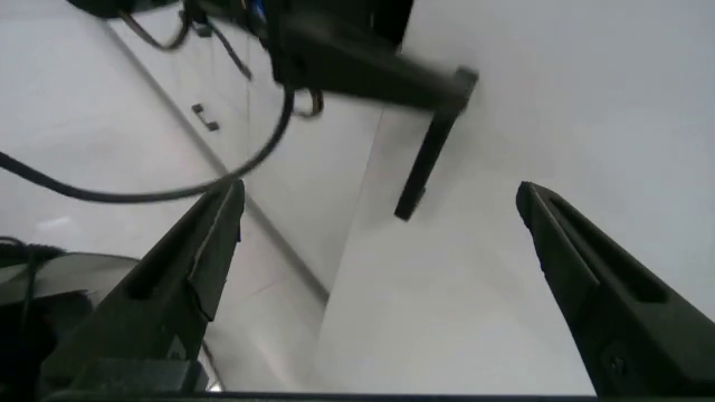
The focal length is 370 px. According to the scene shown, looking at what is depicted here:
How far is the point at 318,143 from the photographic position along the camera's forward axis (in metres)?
0.517

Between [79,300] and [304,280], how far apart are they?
0.446 meters

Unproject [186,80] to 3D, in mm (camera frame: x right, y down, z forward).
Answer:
(-388, -278, 843)

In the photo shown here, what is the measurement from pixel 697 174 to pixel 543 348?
0.687ft

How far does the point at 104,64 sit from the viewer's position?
51.99 inches

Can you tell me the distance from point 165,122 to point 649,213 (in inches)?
49.11

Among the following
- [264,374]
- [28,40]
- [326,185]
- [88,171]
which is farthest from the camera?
[28,40]

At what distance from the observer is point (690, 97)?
0.681 feet

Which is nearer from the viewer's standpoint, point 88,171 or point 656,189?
point 656,189

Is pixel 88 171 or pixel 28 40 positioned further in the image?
pixel 28 40

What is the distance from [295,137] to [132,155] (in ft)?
2.385

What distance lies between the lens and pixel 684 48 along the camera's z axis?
0.660ft

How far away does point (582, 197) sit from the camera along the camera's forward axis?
27.5 centimetres

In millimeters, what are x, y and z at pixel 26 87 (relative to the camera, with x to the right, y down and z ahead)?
(-1048, -363, 1164)

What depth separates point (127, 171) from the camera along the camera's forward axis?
99.8cm

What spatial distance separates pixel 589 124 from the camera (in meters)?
0.241

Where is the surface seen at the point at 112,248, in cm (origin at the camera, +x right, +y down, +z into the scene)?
(-55.8, 11.1, 84.0)

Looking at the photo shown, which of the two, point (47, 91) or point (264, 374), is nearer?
point (264, 374)

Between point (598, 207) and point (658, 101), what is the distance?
85 millimetres

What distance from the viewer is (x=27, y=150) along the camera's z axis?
99.1cm

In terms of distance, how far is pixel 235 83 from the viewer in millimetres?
653

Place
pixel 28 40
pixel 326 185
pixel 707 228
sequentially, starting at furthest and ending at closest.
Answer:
1. pixel 28 40
2. pixel 326 185
3. pixel 707 228

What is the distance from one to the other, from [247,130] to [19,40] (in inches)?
50.64
